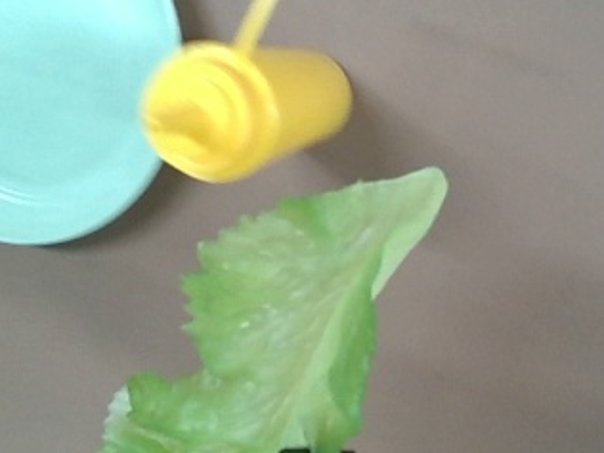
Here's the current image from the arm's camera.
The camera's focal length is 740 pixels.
(1) Guess how far the leaf located at [270, 358] is from the lens. [inches] Round it.
Solution: The camera is 7 in from the leaf located at [270, 358].
(2) Guess how far pixel [194, 88] is from the lens. [inches] Round it.
Solution: Approximately 10 in.
(3) For pixel [102, 285] and pixel [215, 245], which is farther from the camera?
Solution: Pixel [102, 285] is the farther one.
(4) Find the depth of pixel [320, 436]. [inches] Round it.
Solution: Estimated at 6 in.
(5) depth from camera for pixel [459, 312]
[inches] Round it.
Solution: About 15 in from the camera.
(6) Tell me the distance from the viewpoint to pixel [178, 174]. [inches] Round it.
Solution: Around 17 in.
(7) How long would a straight line from the leaf located at [270, 358] to pixel [194, 88] be? [inches] Round it.
Solution: I get 4 in.
(8) Could you estimate how far pixel [434, 337] is from the camera? [inches] Round it.
Solution: Depth: 16 in.
